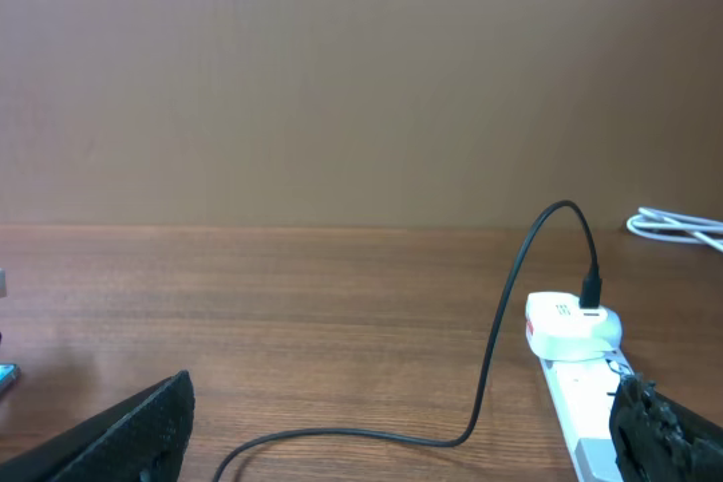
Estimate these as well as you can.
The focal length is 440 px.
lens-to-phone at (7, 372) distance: 0.349 m.
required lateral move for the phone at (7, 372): Left.
